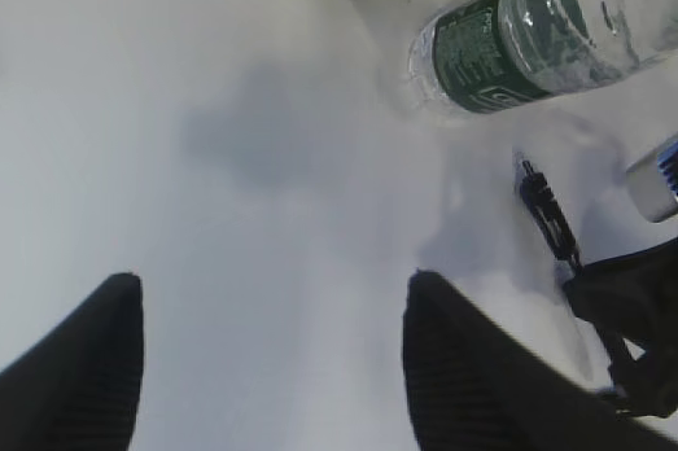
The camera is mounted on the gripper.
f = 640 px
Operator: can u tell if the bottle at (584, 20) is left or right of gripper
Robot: right
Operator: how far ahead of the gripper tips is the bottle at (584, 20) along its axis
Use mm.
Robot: 152 mm
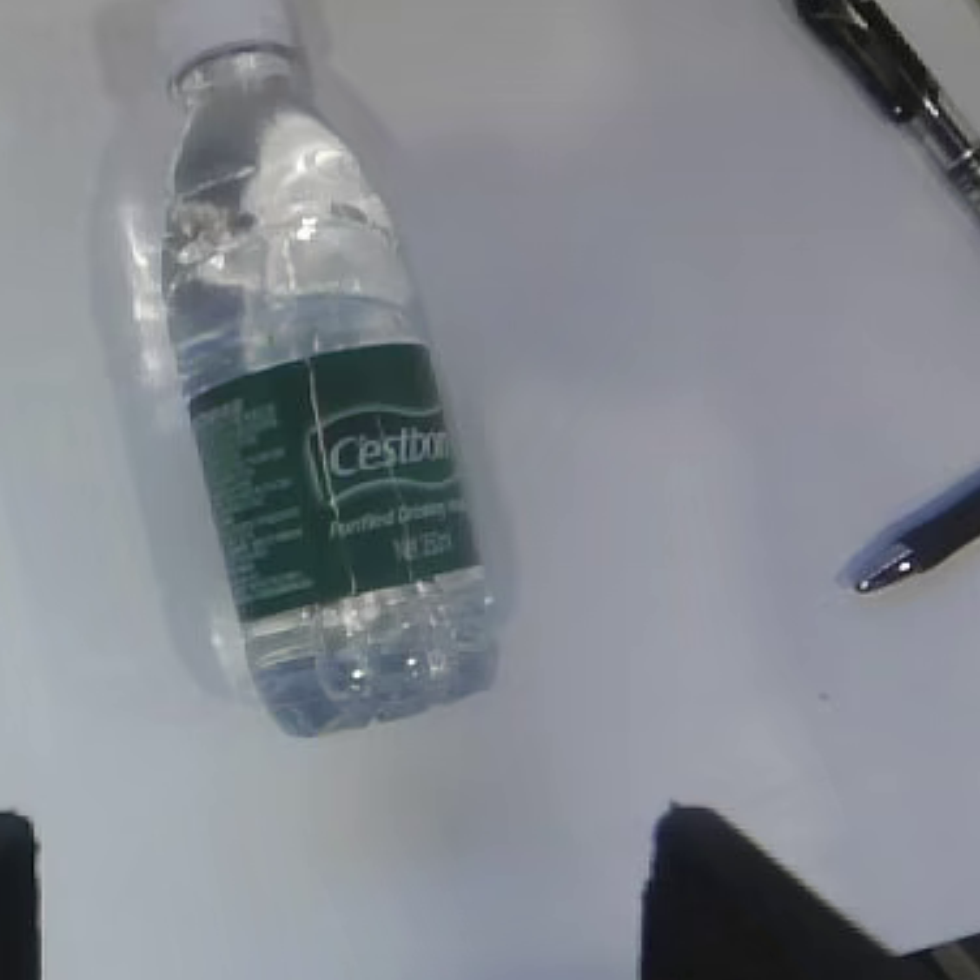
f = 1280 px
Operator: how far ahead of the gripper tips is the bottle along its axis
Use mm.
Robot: 174 mm
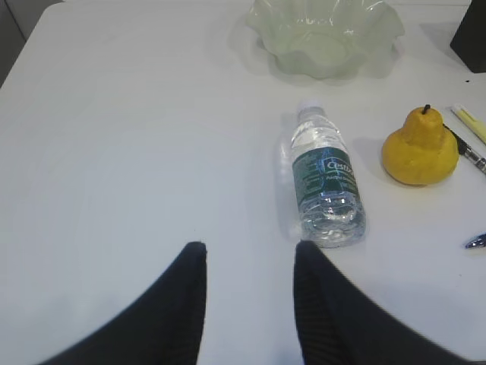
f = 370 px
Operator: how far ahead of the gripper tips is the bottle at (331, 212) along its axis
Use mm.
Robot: 194 mm
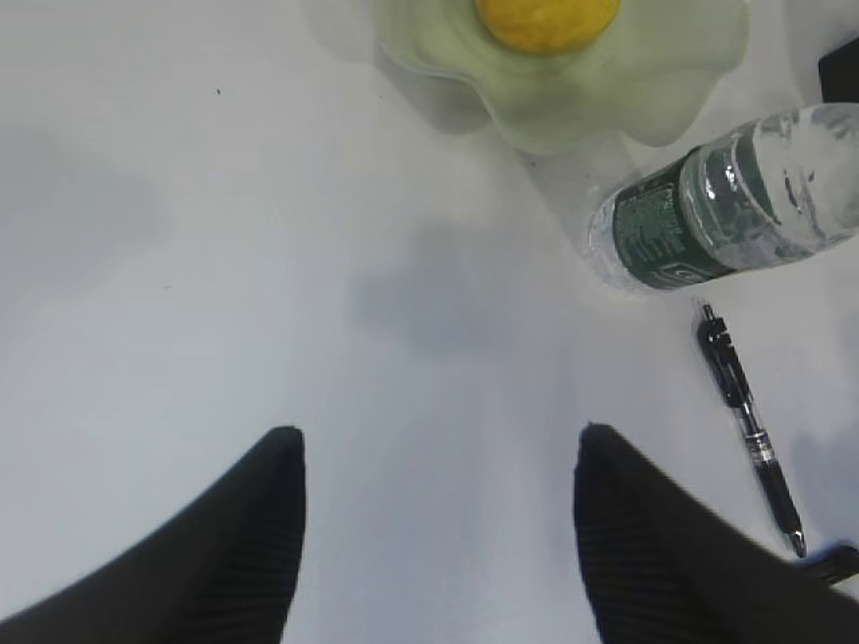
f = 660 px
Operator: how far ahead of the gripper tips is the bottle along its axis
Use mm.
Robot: 151 mm
